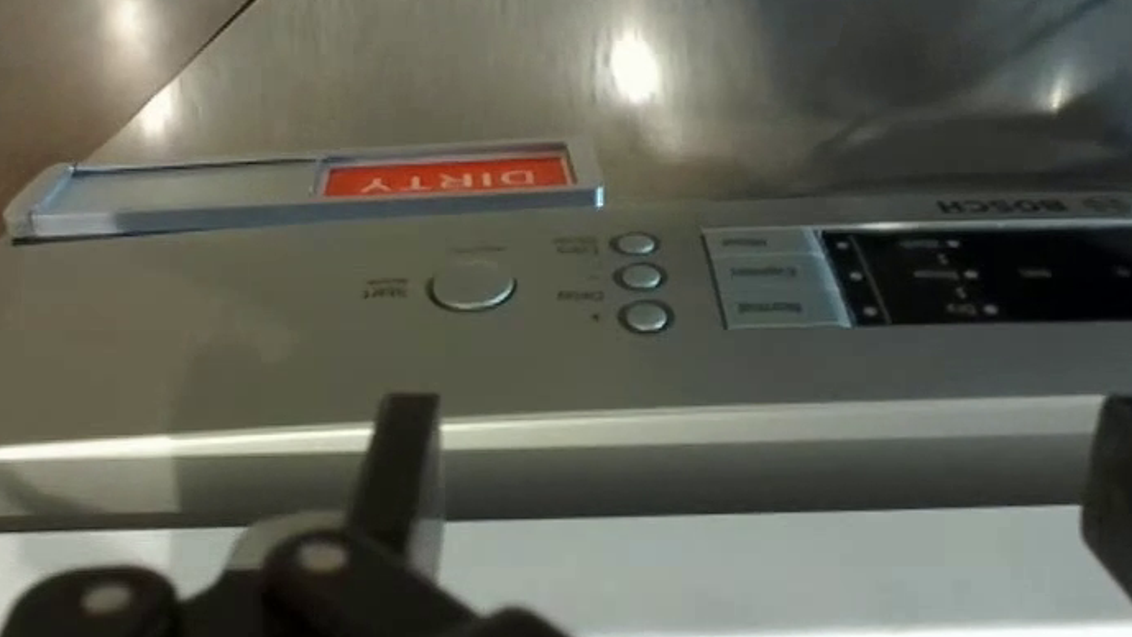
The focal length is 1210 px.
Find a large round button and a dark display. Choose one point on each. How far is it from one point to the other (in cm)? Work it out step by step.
Large round button: pixel (472, 286), depth ≈ 29.4 cm
Dark display: pixel (1067, 276), depth ≈ 29.5 cm
Offset in the image plane ≈ 14.5 cm
Depth offset = 29.5 - 29.4 = 0.1 cm
Straight-line distance = sqrt(offset in the image plane^2 + depth offset^2) = sqrt(14.5^2 + 0.1^2) = 14.5 cm
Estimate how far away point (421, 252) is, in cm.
31.1
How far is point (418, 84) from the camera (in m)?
0.520
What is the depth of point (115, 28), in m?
0.656
